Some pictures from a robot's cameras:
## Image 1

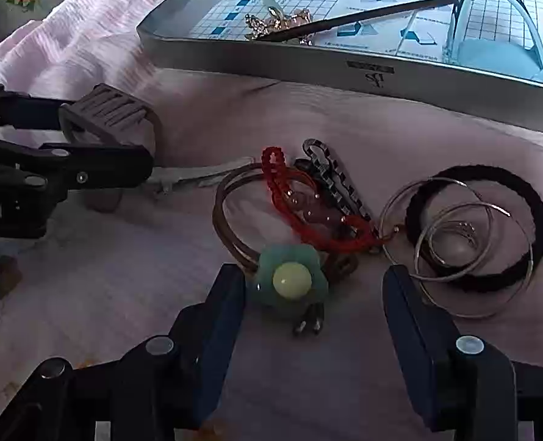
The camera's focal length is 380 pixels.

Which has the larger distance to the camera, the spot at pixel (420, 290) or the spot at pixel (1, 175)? spot at pixel (420, 290)
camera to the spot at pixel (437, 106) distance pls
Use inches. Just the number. 6.3
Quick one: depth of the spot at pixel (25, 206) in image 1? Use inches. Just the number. 3.8
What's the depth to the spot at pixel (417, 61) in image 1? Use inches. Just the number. 5.7
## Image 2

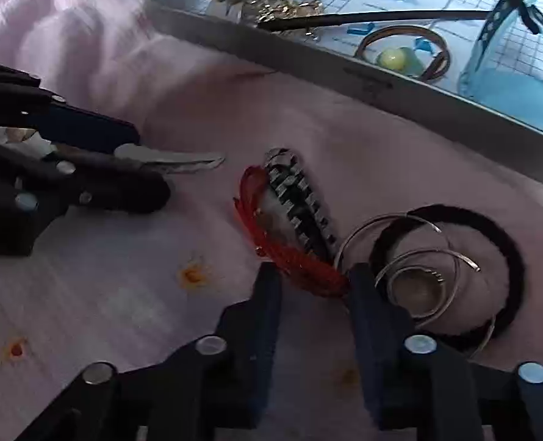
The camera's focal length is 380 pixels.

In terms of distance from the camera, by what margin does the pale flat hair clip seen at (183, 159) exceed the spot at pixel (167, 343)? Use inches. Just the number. 2.3
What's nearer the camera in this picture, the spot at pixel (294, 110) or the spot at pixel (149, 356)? spot at pixel (149, 356)
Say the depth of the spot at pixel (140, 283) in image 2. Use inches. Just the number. 4.6
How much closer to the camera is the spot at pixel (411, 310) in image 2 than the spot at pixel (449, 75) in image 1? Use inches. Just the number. 0.9
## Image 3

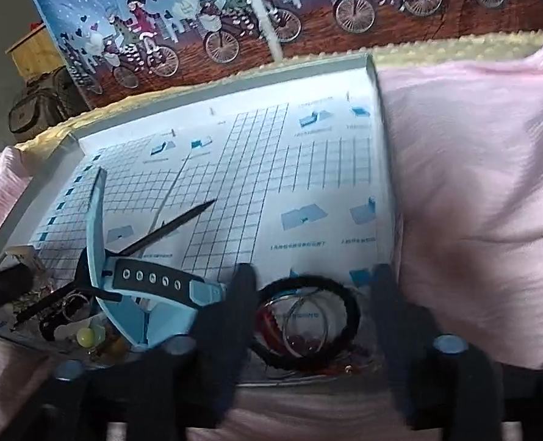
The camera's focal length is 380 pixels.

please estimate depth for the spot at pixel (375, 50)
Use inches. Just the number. 13.6
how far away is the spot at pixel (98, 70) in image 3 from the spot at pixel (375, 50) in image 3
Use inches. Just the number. 40.9
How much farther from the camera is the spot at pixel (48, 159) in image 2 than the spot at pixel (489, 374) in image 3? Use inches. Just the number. 2.0
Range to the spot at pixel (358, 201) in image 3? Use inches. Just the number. 8.5
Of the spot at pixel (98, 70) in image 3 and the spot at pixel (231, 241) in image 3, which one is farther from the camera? spot at pixel (98, 70) in image 3
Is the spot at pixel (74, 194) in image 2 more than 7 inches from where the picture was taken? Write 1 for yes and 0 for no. 0
